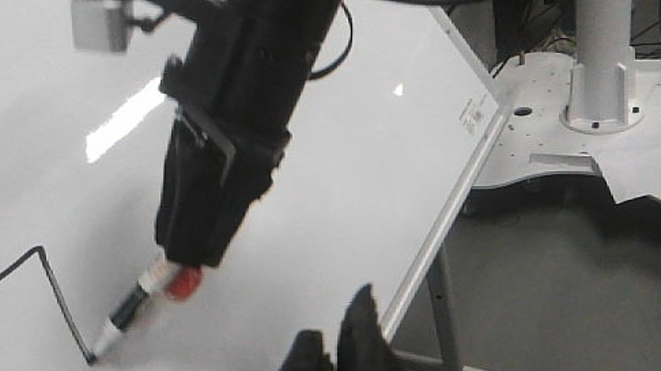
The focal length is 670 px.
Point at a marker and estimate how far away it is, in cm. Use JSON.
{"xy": [161, 271], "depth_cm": 39.6}
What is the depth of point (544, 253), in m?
1.69
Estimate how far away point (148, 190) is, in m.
0.46
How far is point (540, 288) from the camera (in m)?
1.60
